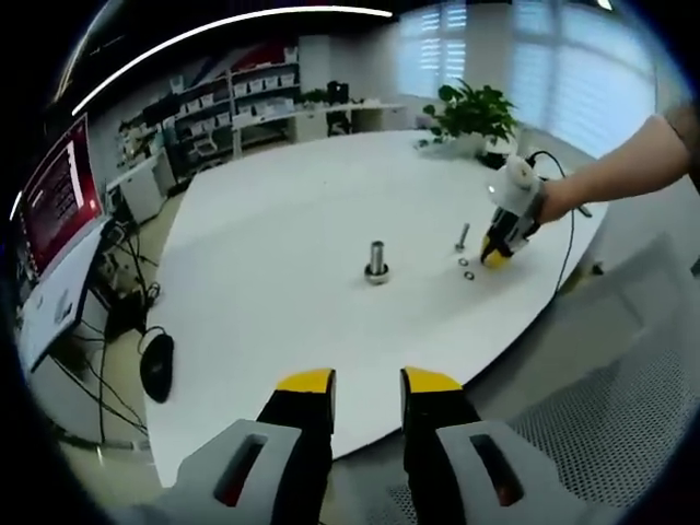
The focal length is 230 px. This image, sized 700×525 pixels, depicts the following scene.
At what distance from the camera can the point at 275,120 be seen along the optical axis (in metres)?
3.992

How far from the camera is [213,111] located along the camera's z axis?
10.914 ft

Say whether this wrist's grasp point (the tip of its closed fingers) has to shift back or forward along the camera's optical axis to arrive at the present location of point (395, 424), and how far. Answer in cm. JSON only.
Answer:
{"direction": "forward", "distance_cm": 8.5}

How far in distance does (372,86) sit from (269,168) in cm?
447.5

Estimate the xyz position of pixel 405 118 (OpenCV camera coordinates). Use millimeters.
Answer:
(610, -2203, 2912)

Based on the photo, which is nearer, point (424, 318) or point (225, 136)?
point (424, 318)

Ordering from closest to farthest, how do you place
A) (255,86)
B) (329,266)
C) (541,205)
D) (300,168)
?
(541,205) < (329,266) < (300,168) < (255,86)

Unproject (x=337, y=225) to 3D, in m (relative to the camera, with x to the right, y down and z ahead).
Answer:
(-0.055, -0.084, 0.472)

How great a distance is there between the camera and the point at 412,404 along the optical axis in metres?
0.075

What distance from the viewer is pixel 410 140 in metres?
1.040

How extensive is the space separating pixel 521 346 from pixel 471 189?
0.506 metres

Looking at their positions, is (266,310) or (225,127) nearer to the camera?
(266,310)

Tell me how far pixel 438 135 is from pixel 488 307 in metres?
0.790

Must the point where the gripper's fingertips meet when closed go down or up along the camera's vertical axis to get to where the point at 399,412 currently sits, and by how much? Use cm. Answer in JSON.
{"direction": "down", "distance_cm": 11.3}

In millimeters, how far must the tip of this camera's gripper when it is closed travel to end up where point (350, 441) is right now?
155

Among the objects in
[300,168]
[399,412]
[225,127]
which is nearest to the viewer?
[399,412]

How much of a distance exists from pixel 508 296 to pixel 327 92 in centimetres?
390.7

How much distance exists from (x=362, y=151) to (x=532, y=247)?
28.68 inches

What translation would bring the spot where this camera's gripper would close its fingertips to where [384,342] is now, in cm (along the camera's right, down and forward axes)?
(2.8, 4.7, 16.2)

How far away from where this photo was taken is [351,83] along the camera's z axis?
13.218 feet

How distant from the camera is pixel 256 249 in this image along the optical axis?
0.422 metres

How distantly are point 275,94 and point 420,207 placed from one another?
204.80 inches

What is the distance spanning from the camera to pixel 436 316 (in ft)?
1.025

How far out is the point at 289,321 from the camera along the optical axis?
0.309 metres

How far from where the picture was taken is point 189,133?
131.97 inches

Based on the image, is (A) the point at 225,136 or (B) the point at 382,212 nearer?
(B) the point at 382,212

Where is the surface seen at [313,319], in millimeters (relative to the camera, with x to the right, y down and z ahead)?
(-71, 74, 312)
